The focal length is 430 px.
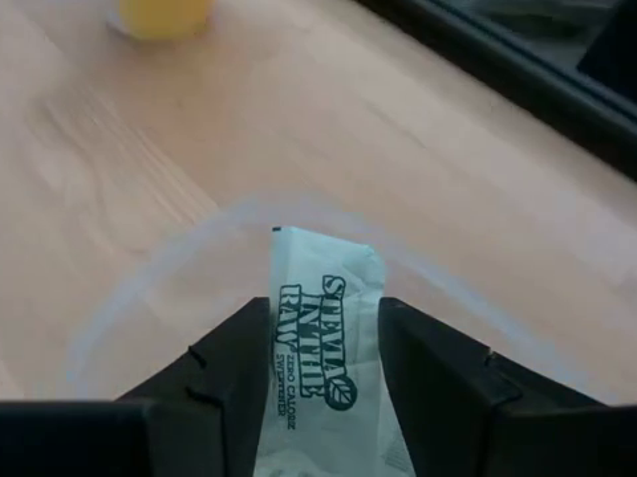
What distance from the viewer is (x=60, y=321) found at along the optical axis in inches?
5.71

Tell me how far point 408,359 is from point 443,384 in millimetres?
14

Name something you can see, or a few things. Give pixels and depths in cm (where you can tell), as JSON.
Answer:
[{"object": "Stevia sachet", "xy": [321, 330], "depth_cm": 11.5}, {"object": "clear bin", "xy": [159, 286]}]

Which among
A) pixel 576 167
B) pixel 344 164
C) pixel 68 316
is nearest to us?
pixel 68 316

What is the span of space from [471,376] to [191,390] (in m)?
0.042

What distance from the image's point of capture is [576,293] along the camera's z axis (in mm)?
189

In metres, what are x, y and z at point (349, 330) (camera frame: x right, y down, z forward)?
(0.008, 0.025, 0.117)

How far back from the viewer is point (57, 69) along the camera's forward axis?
0.205 metres

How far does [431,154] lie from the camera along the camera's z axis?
21.6 cm

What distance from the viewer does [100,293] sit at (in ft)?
0.501

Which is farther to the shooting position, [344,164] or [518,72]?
[518,72]

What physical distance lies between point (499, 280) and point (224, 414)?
15.4cm

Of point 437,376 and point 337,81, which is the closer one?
point 437,376

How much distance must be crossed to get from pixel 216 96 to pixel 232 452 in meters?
0.185

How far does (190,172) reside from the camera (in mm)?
187

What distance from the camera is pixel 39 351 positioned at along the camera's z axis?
5.46 inches

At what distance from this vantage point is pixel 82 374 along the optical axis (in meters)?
0.138

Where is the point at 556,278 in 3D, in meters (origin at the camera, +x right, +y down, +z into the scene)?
(0.100, 0.017, 0.191)
